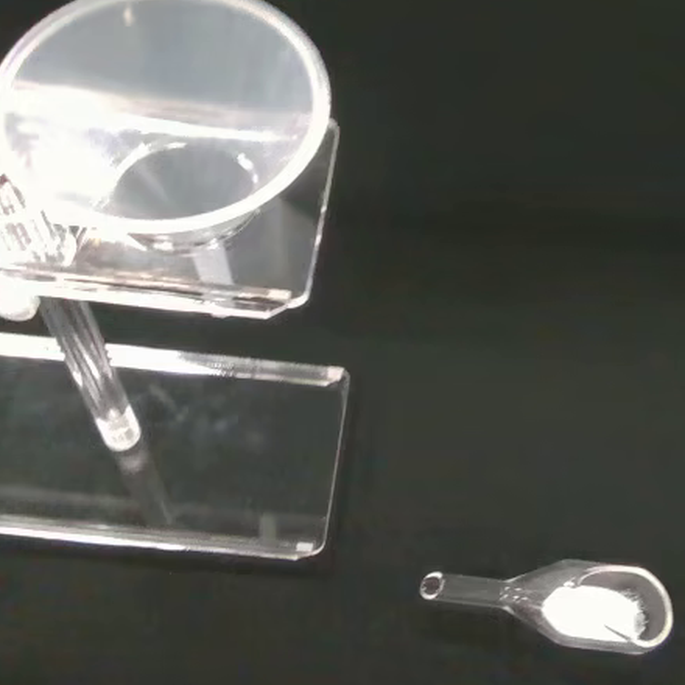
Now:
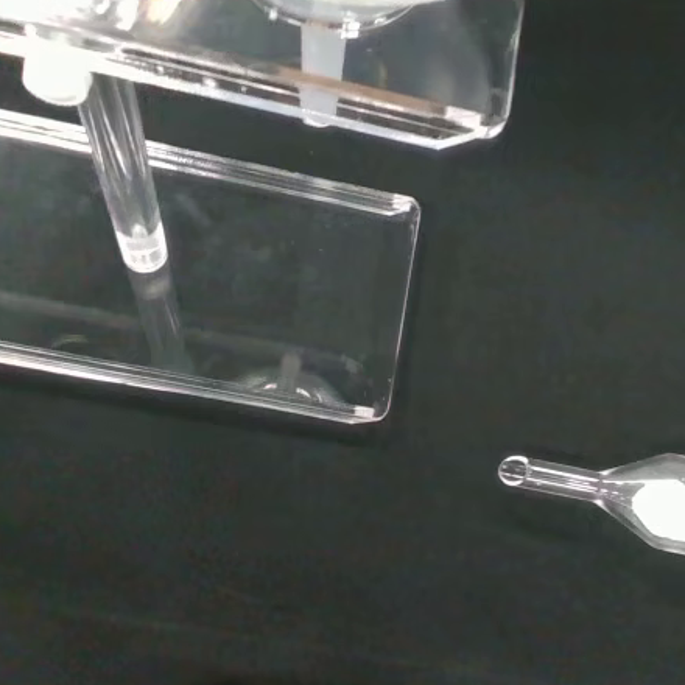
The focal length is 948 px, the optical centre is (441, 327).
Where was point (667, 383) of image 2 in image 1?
[567, 502]
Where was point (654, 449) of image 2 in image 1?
[555, 557]
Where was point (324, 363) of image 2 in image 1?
[271, 510]
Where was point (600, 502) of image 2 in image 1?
[508, 607]
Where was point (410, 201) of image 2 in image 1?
[341, 372]
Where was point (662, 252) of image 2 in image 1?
[557, 393]
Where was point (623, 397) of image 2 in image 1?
[529, 517]
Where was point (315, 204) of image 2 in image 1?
[261, 383]
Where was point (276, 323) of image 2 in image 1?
[231, 481]
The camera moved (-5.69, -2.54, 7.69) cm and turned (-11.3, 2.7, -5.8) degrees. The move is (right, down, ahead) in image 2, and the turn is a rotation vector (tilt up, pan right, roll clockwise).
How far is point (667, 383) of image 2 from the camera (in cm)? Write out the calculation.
In image 1: (567, 502)
Lens distortion: small
Without the rotation = (567, 502) rotated by (11.3, -2.7, 5.8) degrees = (511, 322)
Shift in x = 511 - 667 = -156 px
Pixels from centre = 511 - 441 = 70 px
Depth = (focal length × move right - pixels from centre × move ahead) / shift = (948 × (-5.69) - 70 × 7.69) / (-156) = (-5394.12 - 538.3) / (-156) = -5932.42 / (-156) = 38.0 cm
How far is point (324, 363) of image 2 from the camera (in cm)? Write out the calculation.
In image 1: (271, 510)
Lens distortion: small
Without the rotation = (271, 510) rotated by (11.3, -2.7, 5.8) degrees = (219, 302)
Shift in x = 219 - 324 = -105 px
Pixels from centre = 219 - 441 = -222 px
Depth = (focal length × move right - pixels from centre × move ahead) / shift = (948 × (-5.69) - (-222) × 7.69) / (-105) = (-5394.12 - (-1707.18)) / (-105) = -3686.94 / (-105) = 35.1 cm
